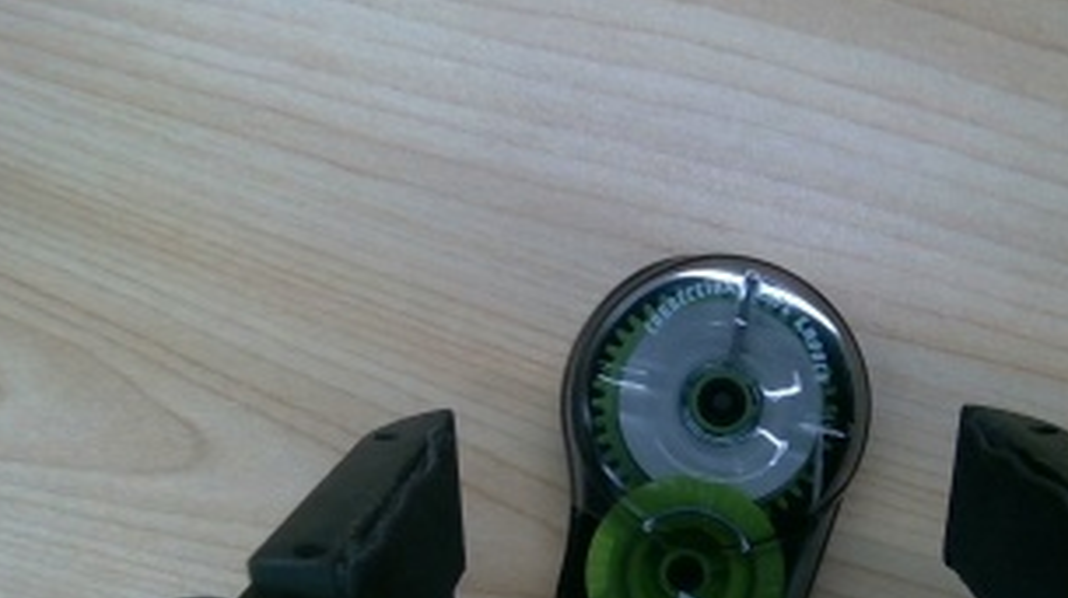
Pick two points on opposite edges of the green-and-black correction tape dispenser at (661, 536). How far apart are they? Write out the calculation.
Physical span ≈ 4.1 cm
Endpoints: (570, 534), (826, 542)
Span in the image = √((826 − 570)² + (542 − 534)²) = 256 px
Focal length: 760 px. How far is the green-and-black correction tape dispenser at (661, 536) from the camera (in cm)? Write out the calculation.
Distance = focal length × physical span / span in the image = 760 × 4.1 / 256 = 12.2 cm
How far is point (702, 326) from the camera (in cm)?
12.1
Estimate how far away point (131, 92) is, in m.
0.137
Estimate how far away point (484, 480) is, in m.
0.134
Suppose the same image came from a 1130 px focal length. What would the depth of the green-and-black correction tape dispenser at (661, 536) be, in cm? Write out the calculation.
Distance = focal length × physical span / span in the image = 1130 × 4.1 / 256 = 18.1 cm
